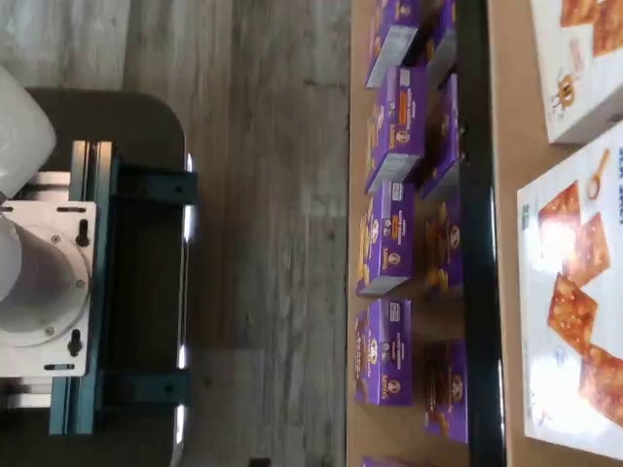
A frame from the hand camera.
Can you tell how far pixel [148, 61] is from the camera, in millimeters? 1127 mm
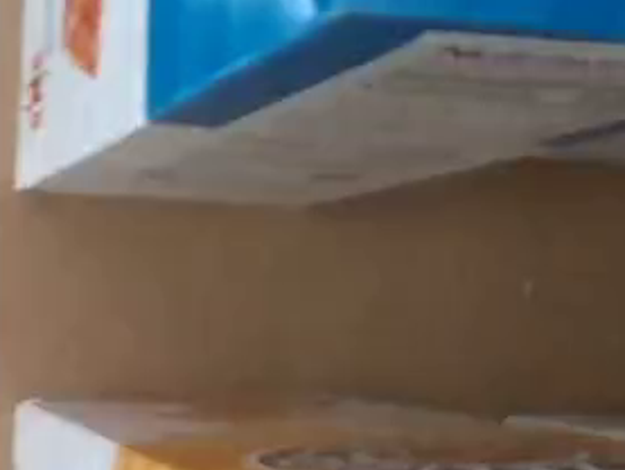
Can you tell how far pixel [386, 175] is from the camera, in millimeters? 265 mm
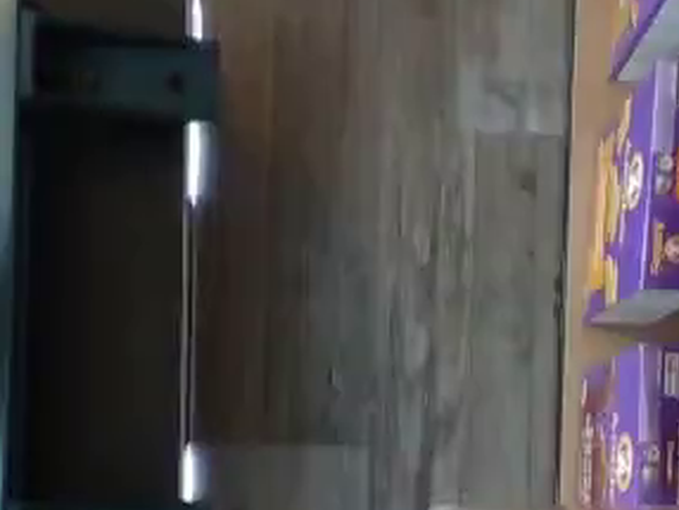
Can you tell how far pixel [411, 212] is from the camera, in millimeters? 1104 mm
